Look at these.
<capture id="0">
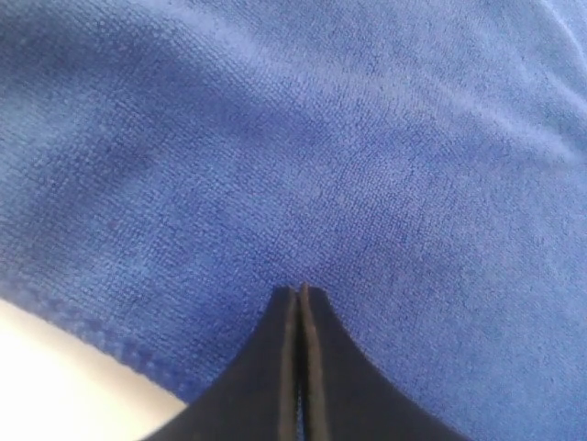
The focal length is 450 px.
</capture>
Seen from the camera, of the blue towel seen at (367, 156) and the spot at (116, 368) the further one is the blue towel seen at (367, 156).
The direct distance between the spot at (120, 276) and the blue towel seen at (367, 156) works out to 81 millimetres.
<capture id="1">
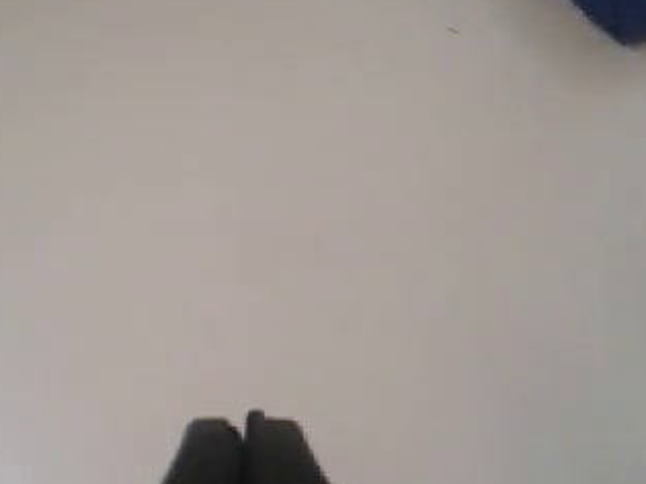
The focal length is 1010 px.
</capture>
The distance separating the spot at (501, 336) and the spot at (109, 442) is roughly 120 millimetres.
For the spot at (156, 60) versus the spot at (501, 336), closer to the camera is the spot at (501, 336).
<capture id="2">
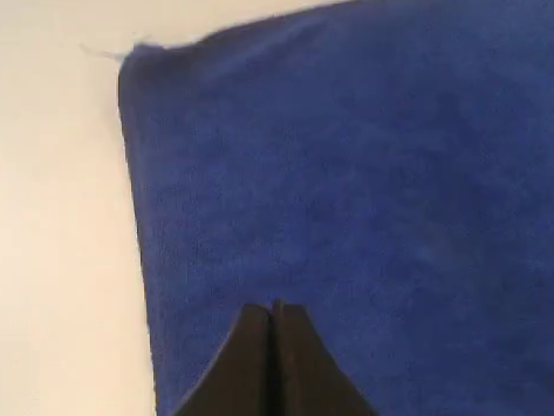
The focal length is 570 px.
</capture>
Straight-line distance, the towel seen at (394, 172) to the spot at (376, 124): 35 millimetres.
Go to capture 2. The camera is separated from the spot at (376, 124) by 349 millimetres.
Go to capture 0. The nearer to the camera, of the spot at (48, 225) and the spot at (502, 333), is the spot at (48, 225).
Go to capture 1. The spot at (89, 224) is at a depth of 383 millimetres.
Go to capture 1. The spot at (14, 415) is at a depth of 321 millimetres.
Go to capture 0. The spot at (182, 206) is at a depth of 120 millimetres.
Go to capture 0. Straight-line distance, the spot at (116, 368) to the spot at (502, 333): 122 millimetres.
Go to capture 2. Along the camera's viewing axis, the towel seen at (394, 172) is 334 millimetres out.
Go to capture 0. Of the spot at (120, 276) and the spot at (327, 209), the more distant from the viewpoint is the spot at (327, 209).
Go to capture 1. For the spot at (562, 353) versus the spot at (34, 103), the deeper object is the spot at (34, 103).
